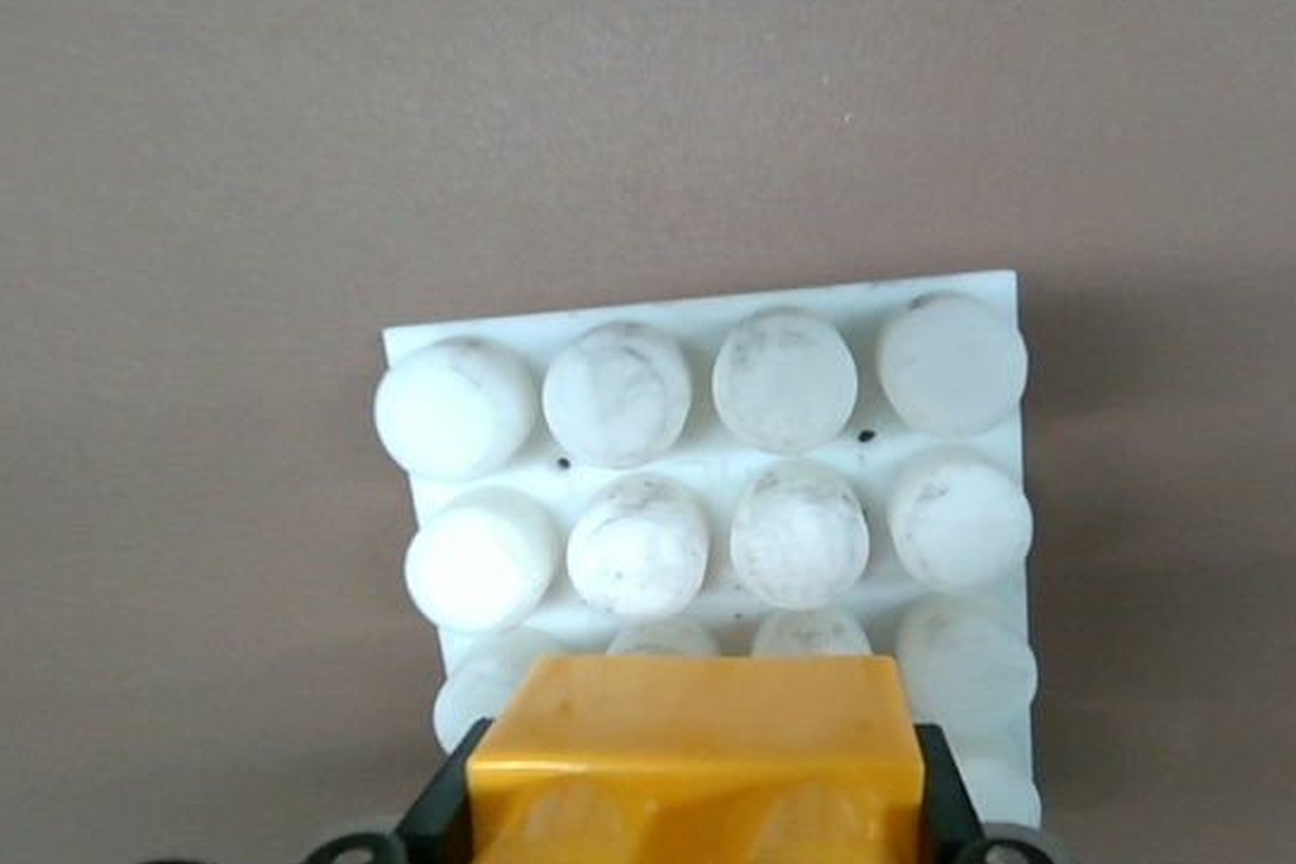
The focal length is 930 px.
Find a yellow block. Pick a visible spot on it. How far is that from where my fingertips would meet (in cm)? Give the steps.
Where the fingertips would meet: at (708, 763), depth ≈ 16.4 cm
Yellow block: at (688, 815), depth ≈ 12.7 cm
Forward = object depth - fingertip depth = 12.7 - 16.4 = -3.7 cm
Right of the fingertips ≈ 0.0 cm
Down from the fingertips ≈ -0.7 cm
Total distance = √(forward² + right² + down²) = √((-3.7)² + 0.0² + (-0.7)²) = 3.8 cm
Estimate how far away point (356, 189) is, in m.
0.187
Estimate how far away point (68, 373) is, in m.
0.194
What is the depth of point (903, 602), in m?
0.198
